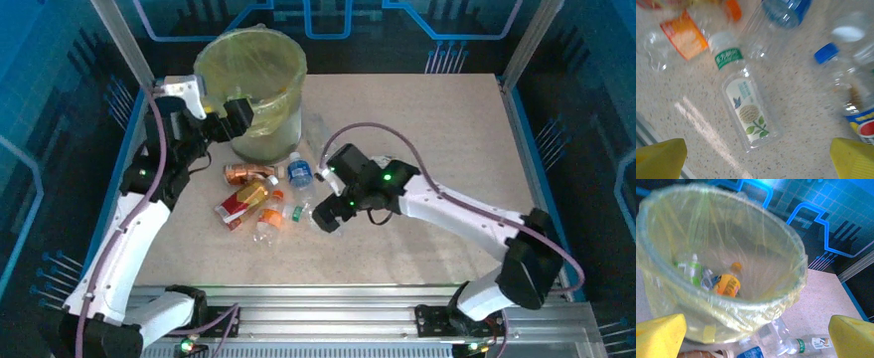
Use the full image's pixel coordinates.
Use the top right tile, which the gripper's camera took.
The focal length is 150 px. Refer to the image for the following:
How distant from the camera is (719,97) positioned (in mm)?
239

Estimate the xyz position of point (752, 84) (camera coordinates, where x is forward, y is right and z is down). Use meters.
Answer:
(0.182, -0.004, -0.008)

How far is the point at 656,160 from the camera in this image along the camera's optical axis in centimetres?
6.7

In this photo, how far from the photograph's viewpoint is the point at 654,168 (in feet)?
0.216

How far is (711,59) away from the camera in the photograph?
0.243 meters

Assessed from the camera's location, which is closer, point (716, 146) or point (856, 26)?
point (856, 26)

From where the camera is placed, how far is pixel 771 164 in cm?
22.7

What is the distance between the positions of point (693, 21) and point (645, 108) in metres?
0.172

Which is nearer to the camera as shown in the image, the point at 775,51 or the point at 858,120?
the point at 858,120

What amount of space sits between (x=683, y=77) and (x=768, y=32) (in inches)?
6.37

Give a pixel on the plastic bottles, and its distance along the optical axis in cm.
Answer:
(749, 119), 17.6 cm

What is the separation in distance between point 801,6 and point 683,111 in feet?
0.766

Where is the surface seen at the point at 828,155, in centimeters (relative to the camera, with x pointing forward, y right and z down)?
(22.2, 11.2, 10.0)

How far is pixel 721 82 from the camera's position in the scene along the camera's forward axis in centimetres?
19.8

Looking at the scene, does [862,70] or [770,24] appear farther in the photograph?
[770,24]

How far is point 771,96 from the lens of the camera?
23.3 centimetres

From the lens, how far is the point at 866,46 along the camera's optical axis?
0.609 feet

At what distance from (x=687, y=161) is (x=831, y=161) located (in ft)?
0.750
